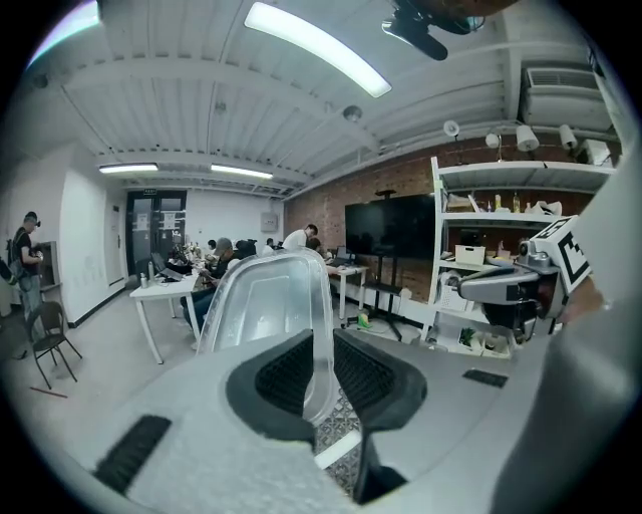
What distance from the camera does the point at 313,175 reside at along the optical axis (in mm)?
3727

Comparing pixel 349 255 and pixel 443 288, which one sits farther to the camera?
pixel 349 255

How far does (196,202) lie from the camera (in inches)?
135.49

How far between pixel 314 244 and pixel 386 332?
5.333 feet

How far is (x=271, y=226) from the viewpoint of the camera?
4.998 m

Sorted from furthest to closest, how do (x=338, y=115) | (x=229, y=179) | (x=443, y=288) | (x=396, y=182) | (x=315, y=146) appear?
(x=229, y=179) > (x=315, y=146) > (x=396, y=182) > (x=338, y=115) > (x=443, y=288)

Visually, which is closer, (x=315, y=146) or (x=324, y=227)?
(x=315, y=146)

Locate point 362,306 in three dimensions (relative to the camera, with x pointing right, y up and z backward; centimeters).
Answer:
(71.7, -86.8, -249.4)

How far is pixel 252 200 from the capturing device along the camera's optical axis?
4.494 meters

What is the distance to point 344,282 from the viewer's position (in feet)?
6.963

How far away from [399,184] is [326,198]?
1723 mm

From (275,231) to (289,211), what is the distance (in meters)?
0.889

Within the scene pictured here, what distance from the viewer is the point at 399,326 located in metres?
1.912

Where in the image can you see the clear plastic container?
(266, 306)

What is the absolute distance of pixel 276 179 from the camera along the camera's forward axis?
385.4cm

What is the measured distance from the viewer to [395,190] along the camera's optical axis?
207.1cm

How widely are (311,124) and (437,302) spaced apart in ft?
9.204

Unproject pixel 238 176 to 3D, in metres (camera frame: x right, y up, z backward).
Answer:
(-2.111, 2.052, -3.319)
